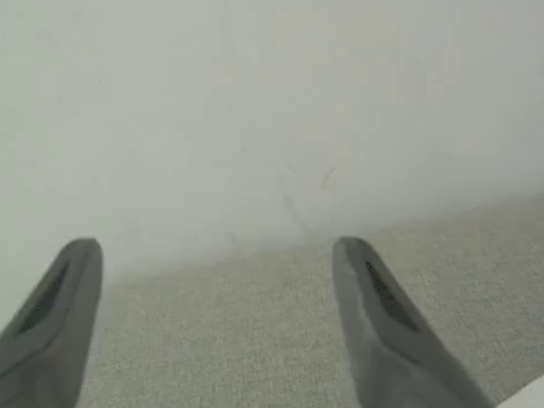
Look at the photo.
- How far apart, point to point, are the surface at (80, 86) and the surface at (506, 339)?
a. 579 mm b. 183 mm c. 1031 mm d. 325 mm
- d
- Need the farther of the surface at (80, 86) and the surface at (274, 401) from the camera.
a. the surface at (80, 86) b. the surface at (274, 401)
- a
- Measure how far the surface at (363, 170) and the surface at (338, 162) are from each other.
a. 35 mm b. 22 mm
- b
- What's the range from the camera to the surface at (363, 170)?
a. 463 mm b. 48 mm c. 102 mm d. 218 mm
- a
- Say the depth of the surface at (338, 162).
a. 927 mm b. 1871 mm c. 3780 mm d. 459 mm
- d
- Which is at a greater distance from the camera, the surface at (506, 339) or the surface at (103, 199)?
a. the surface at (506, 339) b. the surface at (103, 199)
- b
